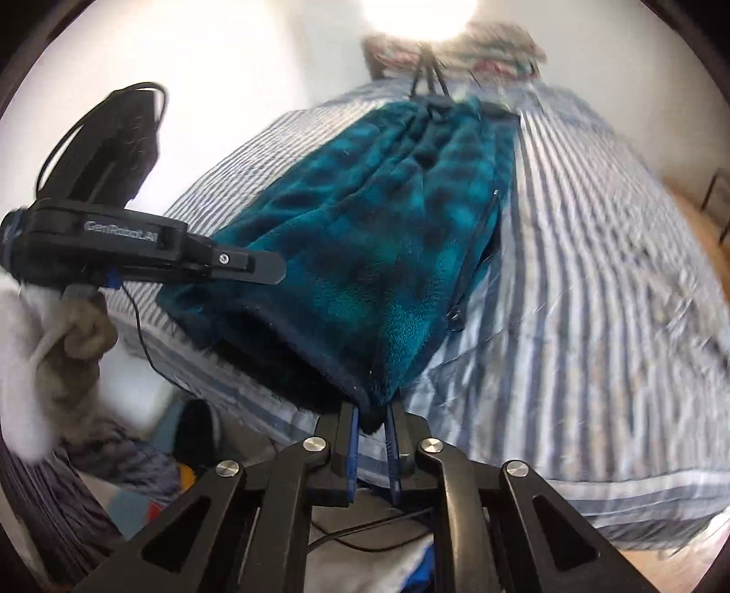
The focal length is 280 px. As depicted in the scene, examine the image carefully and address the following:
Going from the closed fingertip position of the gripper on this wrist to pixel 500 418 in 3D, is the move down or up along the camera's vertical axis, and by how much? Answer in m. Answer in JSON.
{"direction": "down", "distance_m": 0.031}

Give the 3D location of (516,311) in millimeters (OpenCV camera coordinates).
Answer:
(113, -1, 193)

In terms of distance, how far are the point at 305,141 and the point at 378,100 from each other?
12.30 inches

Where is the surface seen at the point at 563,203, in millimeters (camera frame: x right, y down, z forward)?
(227, -127, 247)

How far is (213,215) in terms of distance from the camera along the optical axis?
1.152 ft

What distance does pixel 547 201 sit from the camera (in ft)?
0.82

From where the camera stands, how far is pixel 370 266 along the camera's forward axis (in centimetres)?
18.5

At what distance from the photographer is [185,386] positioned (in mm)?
227

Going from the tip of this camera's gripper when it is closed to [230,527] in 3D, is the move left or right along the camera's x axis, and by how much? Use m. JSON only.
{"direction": "left", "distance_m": 0.036}

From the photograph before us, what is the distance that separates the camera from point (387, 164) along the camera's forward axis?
294 millimetres

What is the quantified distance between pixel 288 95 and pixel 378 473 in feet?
2.92

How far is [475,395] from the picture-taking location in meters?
0.17

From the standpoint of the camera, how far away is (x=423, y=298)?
0.16 meters

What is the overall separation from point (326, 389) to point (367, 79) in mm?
1267

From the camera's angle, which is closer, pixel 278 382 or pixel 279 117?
pixel 278 382

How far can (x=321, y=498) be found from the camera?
0.07m

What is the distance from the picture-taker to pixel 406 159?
0.28 metres

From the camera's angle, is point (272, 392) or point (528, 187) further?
point (528, 187)

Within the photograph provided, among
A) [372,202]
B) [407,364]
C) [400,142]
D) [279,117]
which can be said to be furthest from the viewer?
[279,117]

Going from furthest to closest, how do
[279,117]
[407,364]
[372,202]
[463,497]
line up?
[279,117]
[372,202]
[407,364]
[463,497]

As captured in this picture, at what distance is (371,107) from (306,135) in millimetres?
202

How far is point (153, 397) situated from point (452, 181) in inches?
28.39

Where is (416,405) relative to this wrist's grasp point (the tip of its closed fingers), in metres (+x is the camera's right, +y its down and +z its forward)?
(0.030, 0.023, 0.043)

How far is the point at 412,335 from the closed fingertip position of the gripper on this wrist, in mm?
38

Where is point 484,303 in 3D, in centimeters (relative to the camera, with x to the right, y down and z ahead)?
(9.1, -0.8, 20.4)

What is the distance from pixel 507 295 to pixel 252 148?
1.930 feet

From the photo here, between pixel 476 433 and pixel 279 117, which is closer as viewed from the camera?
pixel 476 433
